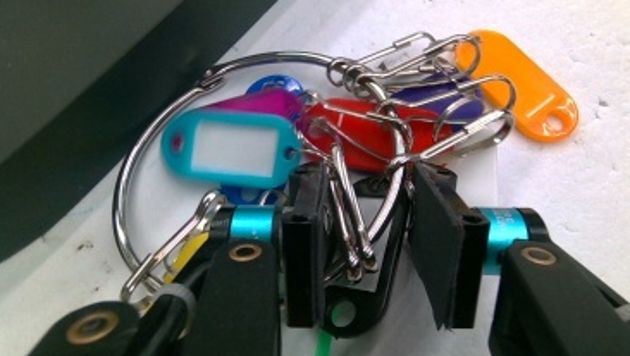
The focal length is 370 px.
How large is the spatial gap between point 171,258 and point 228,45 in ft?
0.26

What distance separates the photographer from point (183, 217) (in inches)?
4.75

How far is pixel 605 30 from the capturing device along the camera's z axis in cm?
13.2

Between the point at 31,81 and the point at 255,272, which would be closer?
the point at 255,272

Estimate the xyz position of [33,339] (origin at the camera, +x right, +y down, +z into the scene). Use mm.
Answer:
(-81, 47, 112)

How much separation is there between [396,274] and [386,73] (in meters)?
0.06

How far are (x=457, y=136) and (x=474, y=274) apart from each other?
0.04 m

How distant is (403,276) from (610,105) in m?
0.09

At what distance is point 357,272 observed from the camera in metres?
0.08

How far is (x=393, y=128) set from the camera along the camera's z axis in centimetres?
10.0

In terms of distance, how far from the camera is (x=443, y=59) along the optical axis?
0.12 metres

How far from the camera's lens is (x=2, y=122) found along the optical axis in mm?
138

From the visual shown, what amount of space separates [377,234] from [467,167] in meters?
0.04

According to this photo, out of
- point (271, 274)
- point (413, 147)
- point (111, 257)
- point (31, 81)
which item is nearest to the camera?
point (271, 274)

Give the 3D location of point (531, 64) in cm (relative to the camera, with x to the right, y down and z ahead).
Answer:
(7.5, -3.9, 12.5)

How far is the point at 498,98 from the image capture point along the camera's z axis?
122mm

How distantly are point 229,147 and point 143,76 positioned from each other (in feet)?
0.12

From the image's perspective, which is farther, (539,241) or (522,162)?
(522,162)

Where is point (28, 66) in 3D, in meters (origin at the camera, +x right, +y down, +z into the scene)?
(-0.109, -0.043, 0.146)

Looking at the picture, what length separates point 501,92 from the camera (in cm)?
12.2

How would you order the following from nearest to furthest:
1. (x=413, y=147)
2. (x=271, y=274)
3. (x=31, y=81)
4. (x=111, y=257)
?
(x=271, y=274) → (x=413, y=147) → (x=111, y=257) → (x=31, y=81)

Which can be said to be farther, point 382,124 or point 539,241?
point 382,124

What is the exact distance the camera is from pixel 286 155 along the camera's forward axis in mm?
109
